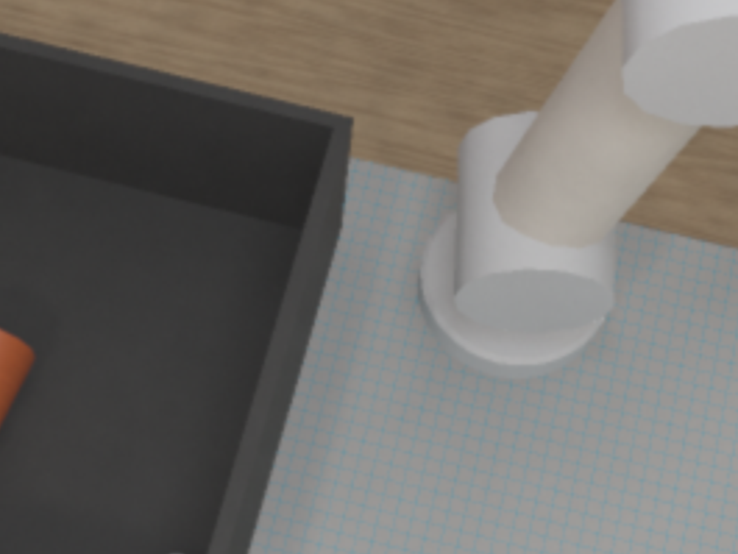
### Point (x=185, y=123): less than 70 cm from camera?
no

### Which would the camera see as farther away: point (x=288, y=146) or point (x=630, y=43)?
point (x=288, y=146)

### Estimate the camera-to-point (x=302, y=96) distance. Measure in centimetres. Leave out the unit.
219.3

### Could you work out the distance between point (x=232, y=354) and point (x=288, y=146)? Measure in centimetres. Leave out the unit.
16.9

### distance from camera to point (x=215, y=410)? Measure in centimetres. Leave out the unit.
120.5

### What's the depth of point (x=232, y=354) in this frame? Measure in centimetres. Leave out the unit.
122.3

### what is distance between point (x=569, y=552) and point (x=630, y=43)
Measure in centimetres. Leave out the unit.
45.3

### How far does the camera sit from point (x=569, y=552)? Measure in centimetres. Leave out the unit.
118.2

